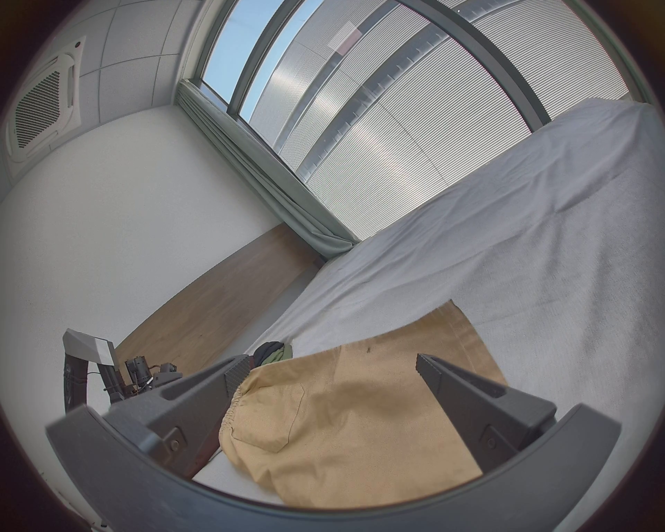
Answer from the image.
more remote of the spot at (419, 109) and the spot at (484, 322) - the spot at (419, 109)
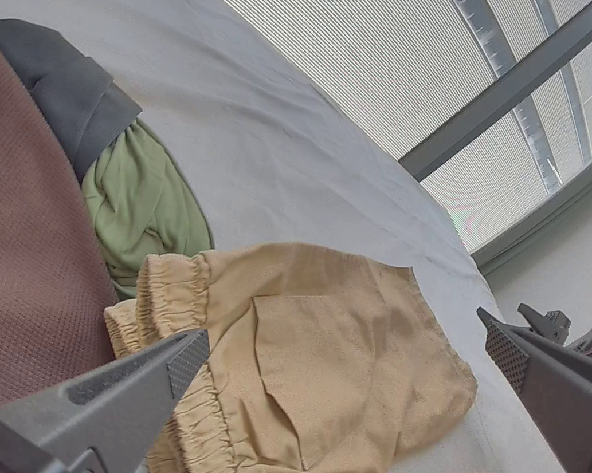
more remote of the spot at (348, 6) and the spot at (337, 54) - the spot at (337, 54)
